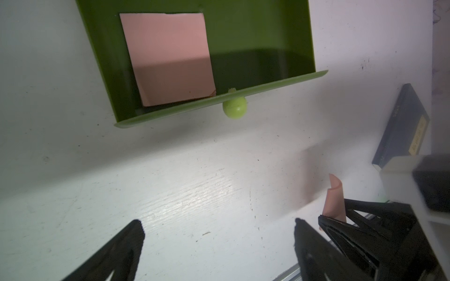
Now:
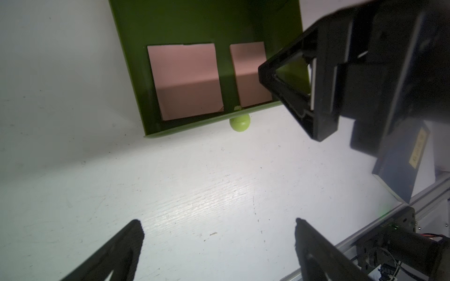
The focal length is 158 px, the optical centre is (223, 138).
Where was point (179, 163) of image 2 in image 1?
[165, 156]
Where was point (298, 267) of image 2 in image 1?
[296, 263]
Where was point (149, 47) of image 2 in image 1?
[122, 15]
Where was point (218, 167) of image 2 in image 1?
[210, 160]
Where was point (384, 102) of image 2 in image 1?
moved
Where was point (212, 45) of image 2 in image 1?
[201, 15]
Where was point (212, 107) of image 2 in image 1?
[202, 91]
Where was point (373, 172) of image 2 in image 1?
[373, 162]
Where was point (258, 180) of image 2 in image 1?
[255, 174]
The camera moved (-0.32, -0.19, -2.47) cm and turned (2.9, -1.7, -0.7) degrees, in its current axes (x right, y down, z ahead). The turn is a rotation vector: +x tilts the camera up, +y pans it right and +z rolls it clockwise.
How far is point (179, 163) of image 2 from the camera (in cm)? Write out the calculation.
In image 1: (165, 156)
Lens distortion: small
Corrected for the turn = (165, 156) rotated by (-2.9, 1.7, 0.7) degrees = (170, 163)
Disparity in x = 170 - 179 = -9 px, too small to triangulate
Depth by eye ~ 19.6 cm
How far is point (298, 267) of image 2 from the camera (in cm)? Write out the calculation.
In image 1: (296, 263)
Lens distortion: small, but non-square pixels can throw off triangulation
Depth by eye ~ 27.0 cm
